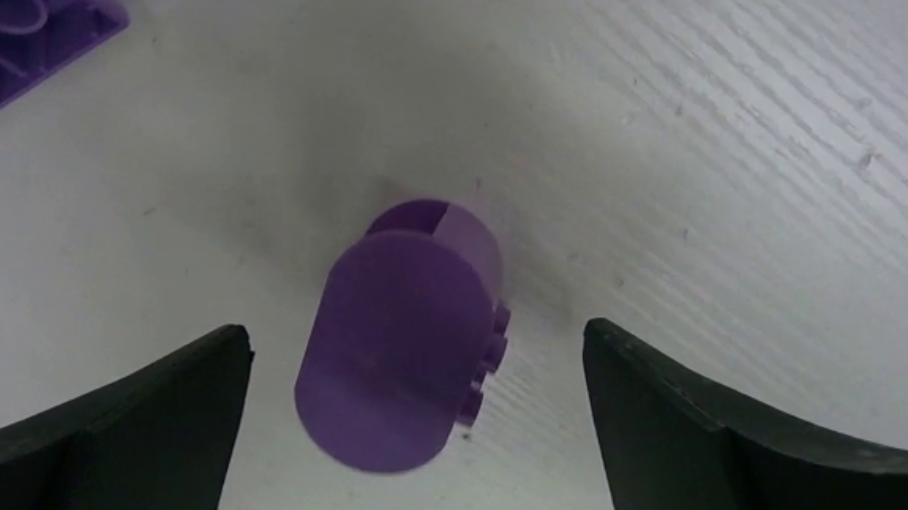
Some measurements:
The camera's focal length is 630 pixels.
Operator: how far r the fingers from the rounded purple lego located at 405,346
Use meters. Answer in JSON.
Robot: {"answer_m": 0.013}
